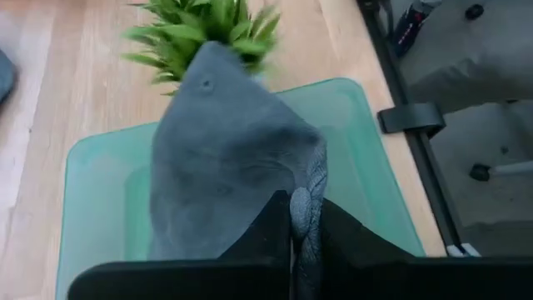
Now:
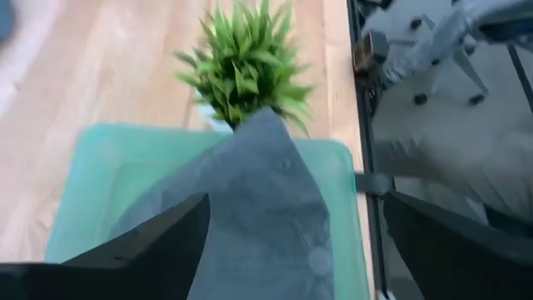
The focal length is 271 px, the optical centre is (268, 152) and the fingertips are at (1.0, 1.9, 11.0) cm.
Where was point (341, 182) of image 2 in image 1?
[359, 126]
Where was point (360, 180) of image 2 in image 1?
[389, 118]
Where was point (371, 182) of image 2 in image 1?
[408, 118]
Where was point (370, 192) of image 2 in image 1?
[409, 129]
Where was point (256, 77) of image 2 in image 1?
[201, 24]
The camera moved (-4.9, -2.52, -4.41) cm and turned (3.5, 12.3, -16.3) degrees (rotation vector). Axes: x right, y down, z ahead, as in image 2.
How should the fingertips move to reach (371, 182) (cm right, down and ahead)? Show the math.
Match in image 1: (408, 118)
Lens distortion: small
With the camera's turn undone = (408, 118) rotated by (-3.5, -12.3, 16.3) degrees = (342, 166)
Shift in x = 342 - 371 = -29 px
Pixels from centre = 342 - 268 = 74 px
Depth = (focal length × move right - pixels from centre × move ahead) / shift = (271 × (-4.9) - 74 × (-4.41)) / (-29) = (-1327.9 - (-326.34)) / (-29) = -1001.56 / (-29) = 34.5 cm
Right of the camera = (x - centre x) × depth / focal length = (371 - 268) × 34.5 / 271 = 13.1 cm
Down from the camera = (y - centre y) × depth / focal length = (182 - 152) × 34.5 / 271 = 3.8 cm
Offset = (right, down, depth) - fingertips = (13.1, 3.8, 34.5) - (1.0, 1.9, 11.0) = (12.1, 1.9, 23.5) cm
Between the fingers? no
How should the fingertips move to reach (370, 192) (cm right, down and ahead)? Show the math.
Match in image 1: (409, 129)
Lens distortion: small
With the camera's turn undone = (409, 129) rotated by (-3.5, -12.3, 16.3) degrees = (341, 176)
Shift in x = 341 - 370 = -29 px
Pixels from centre = 341 - 268 = 73 px
Depth = (focal length × move right - pixels from centre × move ahead) / shift = (271 × (-4.9) - 73 × (-4.41)) / (-29) = (-1327.9 - (-321.93)) / (-29) = -1005.97 / (-29) = 34.7 cm
Right of the camera = (x - centre x) × depth / focal length = (370 - 268) × 34.7 / 271 = 13.1 cm
Down from the camera = (y - centre y) × depth / focal length = (192 - 152) × 34.7 / 271 = 5.1 cm
Offset = (right, down, depth) - fingertips = (13.1, 5.1, 34.7) - (1.0, 1.9, 11.0) = (12.1, 3.2, 23.7) cm
Between the fingers? no
